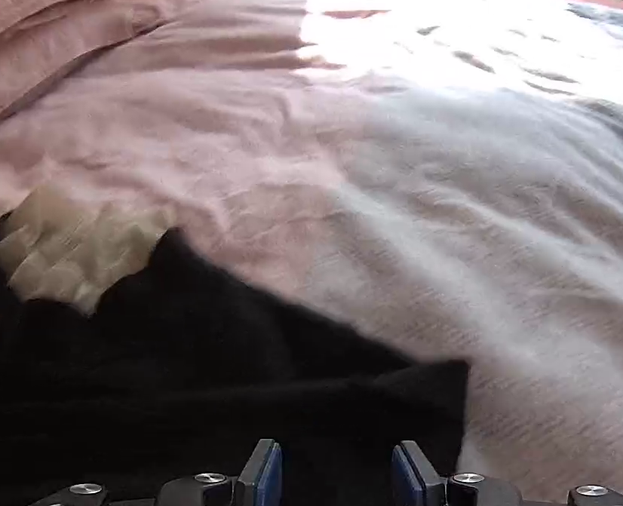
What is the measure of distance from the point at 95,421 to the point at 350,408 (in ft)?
0.360

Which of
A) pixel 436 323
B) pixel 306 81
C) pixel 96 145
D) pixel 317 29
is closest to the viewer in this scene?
pixel 436 323

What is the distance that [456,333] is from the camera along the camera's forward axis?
253 mm

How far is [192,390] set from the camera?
234 mm

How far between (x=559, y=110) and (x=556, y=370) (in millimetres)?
303

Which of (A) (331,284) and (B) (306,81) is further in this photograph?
(B) (306,81)

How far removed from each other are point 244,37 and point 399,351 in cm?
51.9

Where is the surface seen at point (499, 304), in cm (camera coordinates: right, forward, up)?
(9.3, 26.8, -2.4)

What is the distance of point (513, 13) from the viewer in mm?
687

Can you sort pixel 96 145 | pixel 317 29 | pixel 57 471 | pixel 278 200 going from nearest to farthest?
pixel 57 471
pixel 278 200
pixel 96 145
pixel 317 29

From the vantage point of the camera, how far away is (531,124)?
41.6cm

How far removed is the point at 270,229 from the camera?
0.339 m

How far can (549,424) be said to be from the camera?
209mm

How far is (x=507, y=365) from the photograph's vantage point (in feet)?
0.769

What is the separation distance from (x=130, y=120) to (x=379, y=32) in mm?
319

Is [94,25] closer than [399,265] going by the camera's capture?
No

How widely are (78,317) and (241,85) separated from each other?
1.112 ft

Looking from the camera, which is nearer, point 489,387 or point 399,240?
point 489,387

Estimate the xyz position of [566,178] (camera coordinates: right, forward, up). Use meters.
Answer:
(0.170, 0.349, 0.054)

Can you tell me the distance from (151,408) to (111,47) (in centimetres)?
65.0

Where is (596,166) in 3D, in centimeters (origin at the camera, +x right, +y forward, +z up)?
(20.6, 37.1, 6.8)

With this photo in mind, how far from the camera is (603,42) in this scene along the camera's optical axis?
0.610 m

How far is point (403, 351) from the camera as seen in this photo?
0.247 meters
